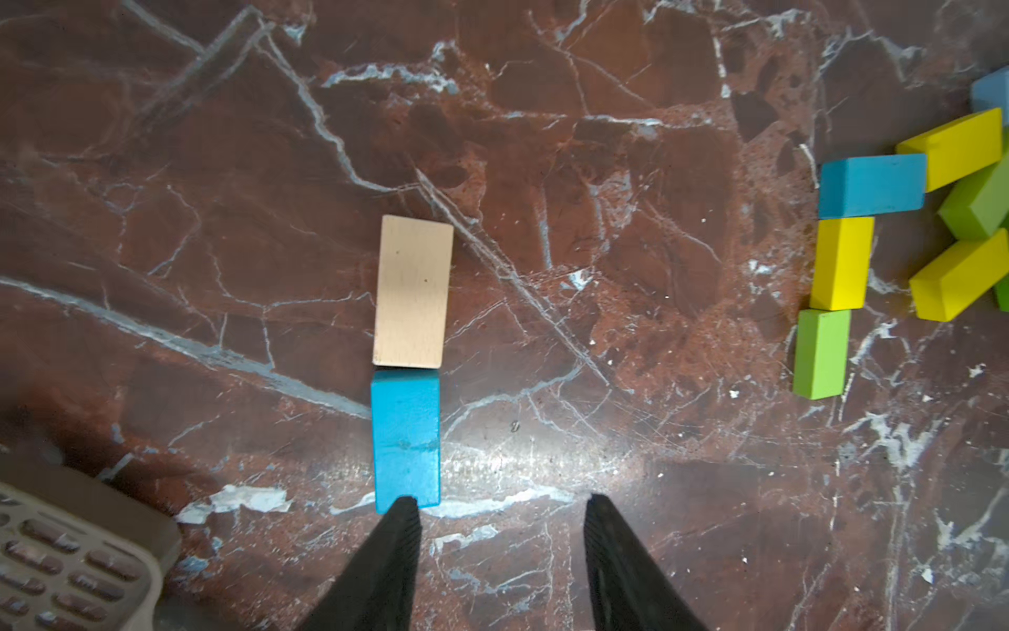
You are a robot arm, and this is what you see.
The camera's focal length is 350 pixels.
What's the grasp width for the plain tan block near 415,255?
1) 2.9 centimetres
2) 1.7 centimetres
1
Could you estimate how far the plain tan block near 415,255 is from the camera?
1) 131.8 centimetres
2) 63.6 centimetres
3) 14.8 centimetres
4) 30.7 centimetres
3
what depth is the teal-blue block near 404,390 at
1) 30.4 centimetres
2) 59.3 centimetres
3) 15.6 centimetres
3
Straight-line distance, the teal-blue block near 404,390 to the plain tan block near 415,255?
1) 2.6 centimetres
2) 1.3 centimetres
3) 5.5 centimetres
3
